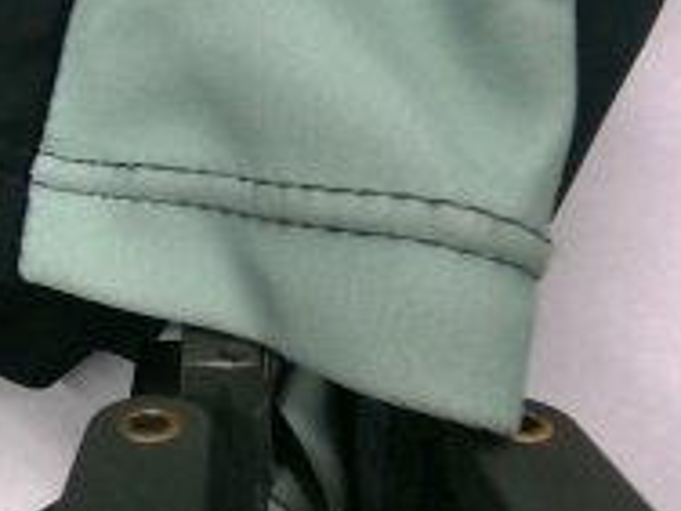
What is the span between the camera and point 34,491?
12.0cm

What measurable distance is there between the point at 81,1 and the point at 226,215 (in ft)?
0.12

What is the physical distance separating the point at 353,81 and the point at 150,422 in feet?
0.12

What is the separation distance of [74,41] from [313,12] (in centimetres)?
3.0

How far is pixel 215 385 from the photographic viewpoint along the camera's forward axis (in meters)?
0.07

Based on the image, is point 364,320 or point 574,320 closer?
point 364,320

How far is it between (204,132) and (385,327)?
1.09 inches

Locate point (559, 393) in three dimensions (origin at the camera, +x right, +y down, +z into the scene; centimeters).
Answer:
(3.4, 2.2, 13.1)

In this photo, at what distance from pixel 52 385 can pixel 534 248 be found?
0.08m

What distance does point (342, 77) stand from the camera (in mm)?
77

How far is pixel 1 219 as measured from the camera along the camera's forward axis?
0.270 feet

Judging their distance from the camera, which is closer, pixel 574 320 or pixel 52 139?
pixel 52 139

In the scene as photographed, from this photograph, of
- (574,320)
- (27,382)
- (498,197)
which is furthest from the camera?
(574,320)

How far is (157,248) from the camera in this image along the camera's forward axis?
0.08m

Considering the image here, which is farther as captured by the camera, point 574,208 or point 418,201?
point 574,208

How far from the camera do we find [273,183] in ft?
0.25

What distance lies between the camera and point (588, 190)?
0.14 metres

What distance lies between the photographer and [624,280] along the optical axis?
0.14 meters

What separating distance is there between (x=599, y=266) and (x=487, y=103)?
68mm

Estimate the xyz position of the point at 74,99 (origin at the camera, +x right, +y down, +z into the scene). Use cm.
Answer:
(-3.0, -1.8, 8.6)

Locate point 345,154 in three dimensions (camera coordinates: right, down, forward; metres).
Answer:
(0.000, -0.010, 0.075)

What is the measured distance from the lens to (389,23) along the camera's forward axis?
7.9cm

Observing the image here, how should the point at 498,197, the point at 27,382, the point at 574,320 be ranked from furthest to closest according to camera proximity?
the point at 574,320
the point at 27,382
the point at 498,197
